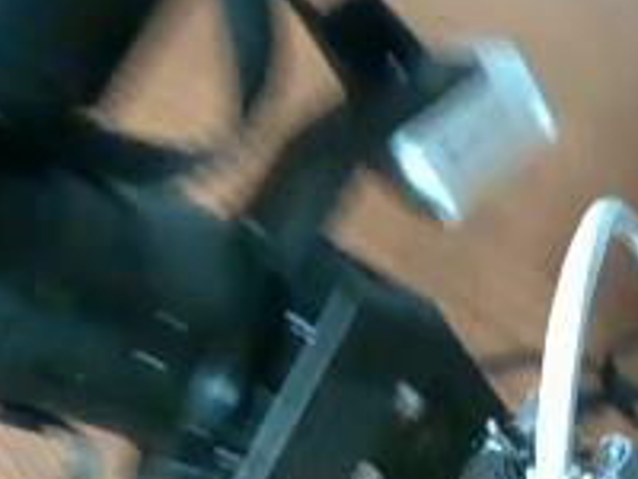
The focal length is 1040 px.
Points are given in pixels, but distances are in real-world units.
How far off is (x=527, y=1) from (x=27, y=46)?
379 mm

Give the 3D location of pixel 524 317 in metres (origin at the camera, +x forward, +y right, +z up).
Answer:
(0.437, 0.088, -0.033)

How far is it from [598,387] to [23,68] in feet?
0.894

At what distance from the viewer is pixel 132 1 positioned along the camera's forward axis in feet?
0.680

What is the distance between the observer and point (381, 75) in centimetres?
26.7

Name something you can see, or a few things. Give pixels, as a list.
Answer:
- white cable [585,292]

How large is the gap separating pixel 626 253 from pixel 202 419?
0.794ft

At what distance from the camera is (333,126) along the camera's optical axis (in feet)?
0.850

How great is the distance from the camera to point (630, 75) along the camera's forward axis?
46.8cm

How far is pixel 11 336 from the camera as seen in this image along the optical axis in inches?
8.72

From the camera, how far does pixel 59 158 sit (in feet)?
0.748

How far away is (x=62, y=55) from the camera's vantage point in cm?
20.5

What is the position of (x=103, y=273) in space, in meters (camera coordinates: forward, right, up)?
(0.229, -0.043, -0.007)

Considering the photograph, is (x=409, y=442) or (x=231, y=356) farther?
(x=409, y=442)

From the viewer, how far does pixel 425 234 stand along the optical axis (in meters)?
0.491
